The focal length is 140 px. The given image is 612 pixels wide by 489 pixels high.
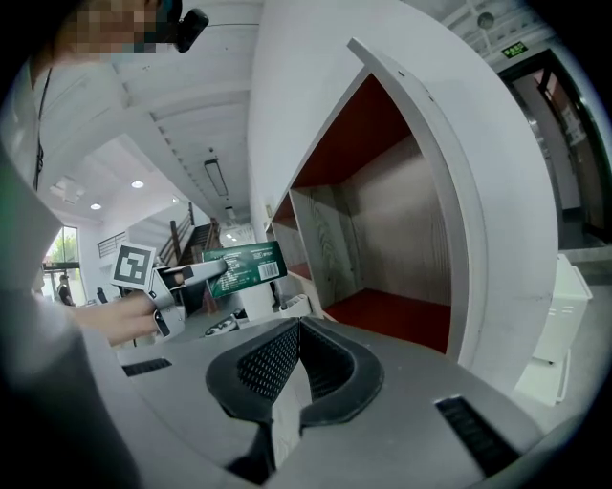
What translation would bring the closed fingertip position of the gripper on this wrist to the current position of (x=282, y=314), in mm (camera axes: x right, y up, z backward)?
(-126, -353, -669)

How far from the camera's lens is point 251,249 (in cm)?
30.0

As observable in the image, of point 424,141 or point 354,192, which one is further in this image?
point 354,192

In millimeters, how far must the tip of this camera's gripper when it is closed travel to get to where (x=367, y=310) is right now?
192

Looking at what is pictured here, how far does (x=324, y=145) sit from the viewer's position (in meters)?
0.17

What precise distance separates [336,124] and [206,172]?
3081 mm

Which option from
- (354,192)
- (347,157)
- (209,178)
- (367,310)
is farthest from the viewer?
(209,178)

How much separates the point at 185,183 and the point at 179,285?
3.26 meters

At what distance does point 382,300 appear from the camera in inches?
10.14

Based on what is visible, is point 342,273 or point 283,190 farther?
point 283,190

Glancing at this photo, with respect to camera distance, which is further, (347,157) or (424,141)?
(347,157)

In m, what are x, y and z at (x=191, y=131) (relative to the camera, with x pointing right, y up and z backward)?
(-1.465, 1.453, -1.277)

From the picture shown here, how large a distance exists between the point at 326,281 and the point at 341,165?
235mm

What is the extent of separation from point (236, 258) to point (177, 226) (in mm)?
5412

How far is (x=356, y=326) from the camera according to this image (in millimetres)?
207

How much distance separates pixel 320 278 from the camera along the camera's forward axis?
0.994 feet

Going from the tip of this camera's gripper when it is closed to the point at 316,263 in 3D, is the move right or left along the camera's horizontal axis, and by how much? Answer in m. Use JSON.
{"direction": "right", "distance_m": 0.031}

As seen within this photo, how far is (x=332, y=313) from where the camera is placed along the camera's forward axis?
26.7 centimetres

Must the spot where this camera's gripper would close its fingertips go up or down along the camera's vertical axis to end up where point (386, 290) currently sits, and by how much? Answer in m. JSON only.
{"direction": "down", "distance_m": 0.048}

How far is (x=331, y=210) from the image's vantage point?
12.75 inches

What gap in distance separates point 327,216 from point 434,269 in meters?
0.23

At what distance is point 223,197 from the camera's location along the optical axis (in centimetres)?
334.2

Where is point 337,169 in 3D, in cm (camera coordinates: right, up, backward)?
(5.9, 14.1, -25.2)

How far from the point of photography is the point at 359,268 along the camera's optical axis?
0.34 metres

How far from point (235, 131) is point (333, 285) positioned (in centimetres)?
237.2

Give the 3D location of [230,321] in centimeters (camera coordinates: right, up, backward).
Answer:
(-98.2, -101.5, -164.2)

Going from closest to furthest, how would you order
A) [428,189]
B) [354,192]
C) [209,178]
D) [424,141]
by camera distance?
[424,141] → [428,189] → [354,192] → [209,178]
